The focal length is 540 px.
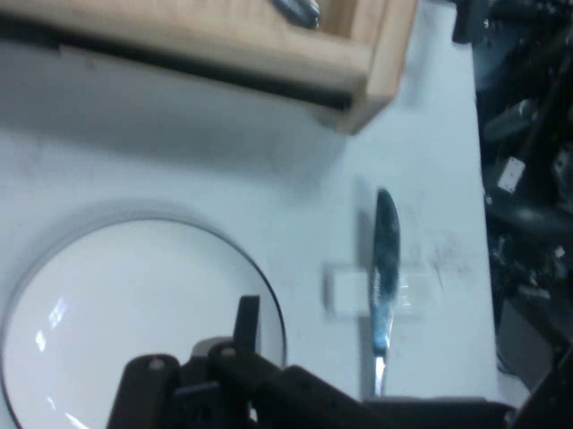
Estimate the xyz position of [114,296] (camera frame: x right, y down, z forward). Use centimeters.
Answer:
(-11.6, 5.5, 36.5)

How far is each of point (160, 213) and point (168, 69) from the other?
101 millimetres

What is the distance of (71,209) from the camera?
372 millimetres

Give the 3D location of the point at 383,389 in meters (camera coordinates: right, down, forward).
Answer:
(0.067, 0.122, 0.378)

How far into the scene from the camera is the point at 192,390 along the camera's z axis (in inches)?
4.71

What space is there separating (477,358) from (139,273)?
0.244 m

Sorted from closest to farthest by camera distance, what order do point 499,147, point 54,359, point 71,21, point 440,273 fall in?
point 71,21 < point 54,359 < point 440,273 < point 499,147

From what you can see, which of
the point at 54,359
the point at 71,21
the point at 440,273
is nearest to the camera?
the point at 71,21

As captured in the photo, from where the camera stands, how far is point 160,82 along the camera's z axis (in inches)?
15.07

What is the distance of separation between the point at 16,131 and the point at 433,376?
0.335 metres

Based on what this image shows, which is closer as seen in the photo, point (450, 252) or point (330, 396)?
point (330, 396)

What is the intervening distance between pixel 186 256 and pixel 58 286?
0.275ft

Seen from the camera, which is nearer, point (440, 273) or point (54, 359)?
point (54, 359)

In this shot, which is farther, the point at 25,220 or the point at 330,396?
the point at 25,220

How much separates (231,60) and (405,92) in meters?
0.154

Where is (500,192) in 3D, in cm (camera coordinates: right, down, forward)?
(25.8, -2.6, 65.8)

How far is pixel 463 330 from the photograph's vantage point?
388 millimetres

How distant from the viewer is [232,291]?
0.373 meters

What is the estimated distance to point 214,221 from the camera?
1.244 ft

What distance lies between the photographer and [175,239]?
371 mm

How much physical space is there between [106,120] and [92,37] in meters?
0.083

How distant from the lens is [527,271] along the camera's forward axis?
73.8 cm

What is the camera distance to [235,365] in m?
0.122
